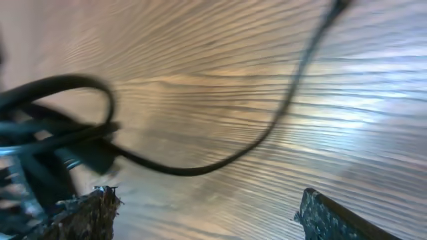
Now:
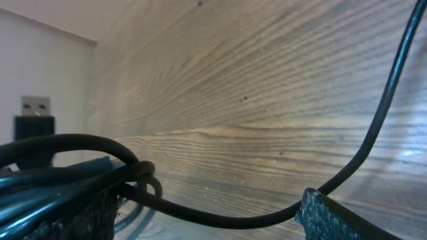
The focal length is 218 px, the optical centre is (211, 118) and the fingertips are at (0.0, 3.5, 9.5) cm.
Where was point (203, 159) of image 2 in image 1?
[161, 109]
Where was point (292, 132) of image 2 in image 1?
[256, 80]
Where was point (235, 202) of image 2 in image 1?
[192, 153]
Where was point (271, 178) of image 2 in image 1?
[230, 128]
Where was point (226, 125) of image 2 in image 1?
[188, 73]
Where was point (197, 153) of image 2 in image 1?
[155, 103]
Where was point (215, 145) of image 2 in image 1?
[175, 94]
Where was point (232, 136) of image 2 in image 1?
[193, 85]
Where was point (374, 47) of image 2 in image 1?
out of view
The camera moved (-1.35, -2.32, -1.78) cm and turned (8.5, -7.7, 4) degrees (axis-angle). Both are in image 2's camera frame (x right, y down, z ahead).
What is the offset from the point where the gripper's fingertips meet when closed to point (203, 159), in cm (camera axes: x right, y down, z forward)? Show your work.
In image 1: (161, 109)
Lens distortion: small
With the camera's turn undone = (161, 109) rotated by (-8.5, 7.7, -4) degrees = (192, 144)
Disparity in y = 144 − 159 = -15 px
Pixels from centre = 144 − 118 = 26 px
Depth = (focal length × move down − pixels from centre × move ahead) / disparity = (218 × (-2.32) − 26 × (-1.78)) / (-15) = (-505.76 − (-46.28)) / (-15) = -459.48 / (-15) = 30.6 cm
Right of the camera = (x − centre x) × depth / focal length = (203 − 211) × 30.6 / 218 = -1.1 cm
Down from the camera = (y − centre y) × depth / focal length = (159 − 118) × 30.6 / 218 = 5.8 cm
From the fingertips = (right, down, depth) − fingertips = (-1.1, 5.8, 30.6) − (0.0, 3.5, 9.5) = (-1.1, 2.3, 21.1) cm
Between the fingers? no
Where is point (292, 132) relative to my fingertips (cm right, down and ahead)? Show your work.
In image 1: (256, 80)
Lens distortion: small
With the camera's turn undone = (256, 80) rotated by (-8.5, 7.7, -4) degrees = (285, 108)
Disparity in y = 108 − 132 = -24 px
Pixels from centre = 108 − 118 = -10 px
Depth = (focal length × move down − pixels from centre × move ahead) / disparity = (218 × (-2.32) − (-10) × (-1.78)) / (-24) = (-505.76 − 17.8) / (-24) = -523.56 / (-24) = 21.8 cm
Right of the camera = (x − centre x) × depth / focal length = (292 − 211) × 21.8 / 218 = 8.1 cm
Down from the camera = (y − centre y) × depth / focal length = (132 − 118) × 21.8 / 218 = 1.4 cm
From the fingertips = (right, down, depth) − fingertips = (8.1, 1.4, 21.8) − (0.0, 3.5, 9.5) = (8.1, -2.1, 12.3) cm
Between the fingers? no
